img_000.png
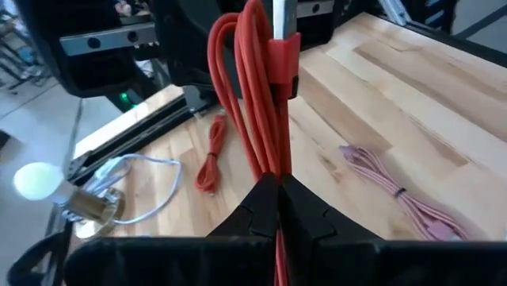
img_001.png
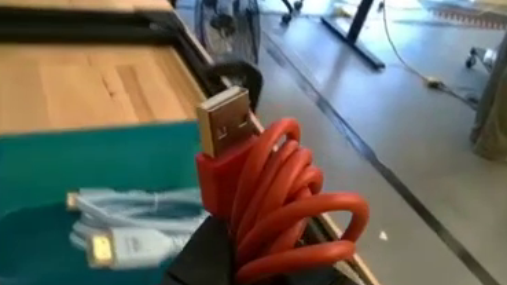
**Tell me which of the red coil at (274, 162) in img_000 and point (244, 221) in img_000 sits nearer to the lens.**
point (244, 221) in img_000

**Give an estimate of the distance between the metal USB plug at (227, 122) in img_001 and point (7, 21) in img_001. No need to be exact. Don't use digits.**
twenty-one inches

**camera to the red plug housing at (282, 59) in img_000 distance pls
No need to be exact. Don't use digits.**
four inches

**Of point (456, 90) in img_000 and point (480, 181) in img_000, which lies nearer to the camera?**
point (480, 181) in img_000

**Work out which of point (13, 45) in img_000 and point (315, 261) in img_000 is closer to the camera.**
point (315, 261) in img_000

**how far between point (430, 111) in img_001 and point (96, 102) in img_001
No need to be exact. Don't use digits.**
one hundred inches

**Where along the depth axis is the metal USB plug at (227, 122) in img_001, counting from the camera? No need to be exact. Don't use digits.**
four inches

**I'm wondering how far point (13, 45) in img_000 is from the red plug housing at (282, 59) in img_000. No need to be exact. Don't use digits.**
two hundred thirty-nine inches

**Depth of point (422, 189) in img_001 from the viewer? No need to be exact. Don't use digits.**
eighty-one inches

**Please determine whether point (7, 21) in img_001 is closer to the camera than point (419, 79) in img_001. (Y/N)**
Y

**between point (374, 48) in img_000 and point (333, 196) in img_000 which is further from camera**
point (374, 48) in img_000

